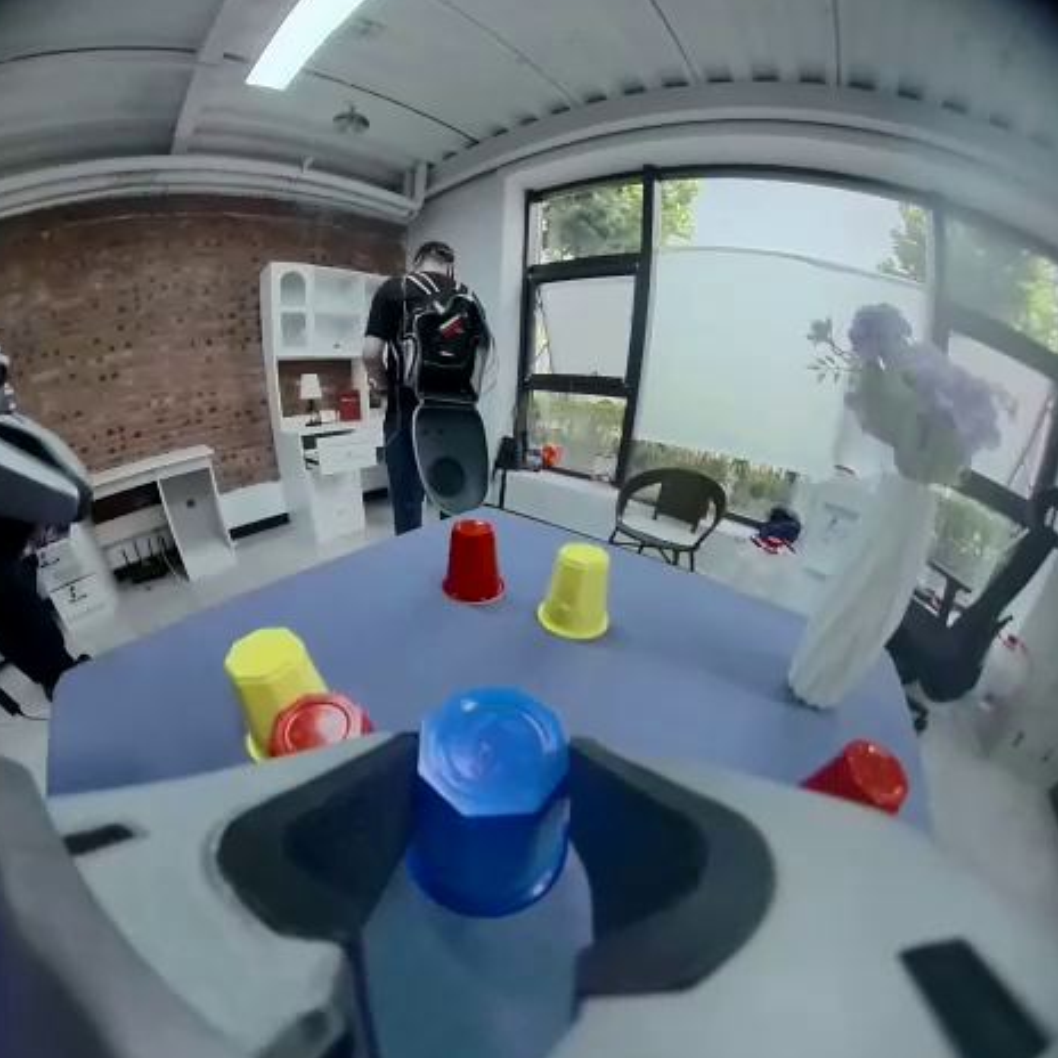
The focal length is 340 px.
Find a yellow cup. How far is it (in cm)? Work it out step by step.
Pixel: (573, 609)
Endpoints: (573, 543), (573, 639)
Apparent size = 639 - 543 = 96 px
Real size ≈ 9.4 cm
Distance from the camera = focal length * real size / apparent size = 340 * 9.4 / 96 = 33.3 cm
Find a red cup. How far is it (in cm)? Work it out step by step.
Pixel: (473, 580)
Endpoints: (473, 521), (473, 603)
Apparent size = 603 - 521 = 82 px
Real size ≈ 9.0 cm
Distance from the camera = focal length * real size / apparent size = 340 * 9.0 / 82 = 37.3 cm
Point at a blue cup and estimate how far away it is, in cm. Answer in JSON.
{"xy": [493, 794], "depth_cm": 8.6}
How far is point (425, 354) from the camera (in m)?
1.130
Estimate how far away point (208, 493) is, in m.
1.883
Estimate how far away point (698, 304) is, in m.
1.571
